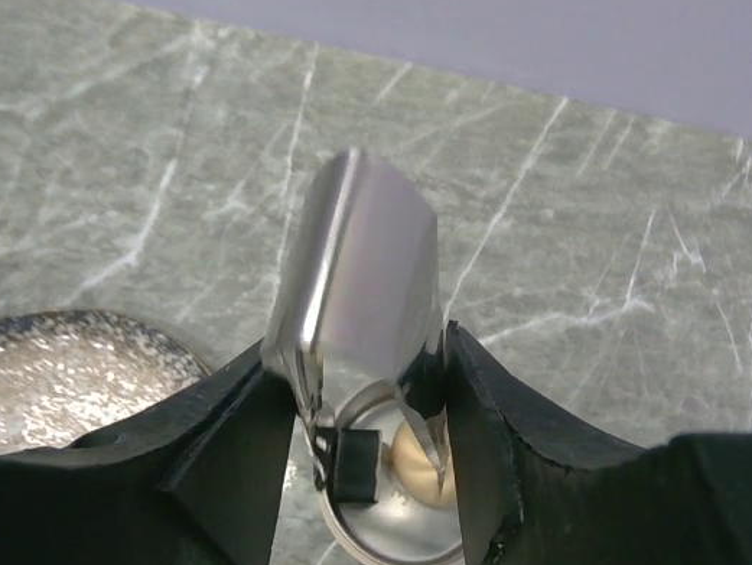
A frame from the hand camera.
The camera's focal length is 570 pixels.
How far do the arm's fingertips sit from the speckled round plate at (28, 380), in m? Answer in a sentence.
It measures 0.336 meters.

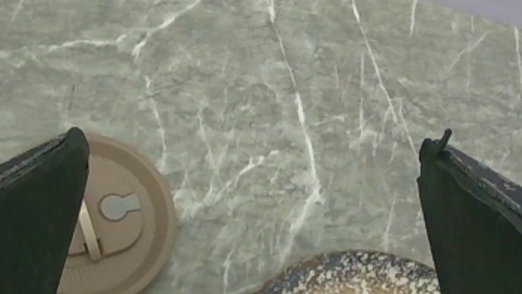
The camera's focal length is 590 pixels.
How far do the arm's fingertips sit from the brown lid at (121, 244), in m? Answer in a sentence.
It measures 0.240 meters.

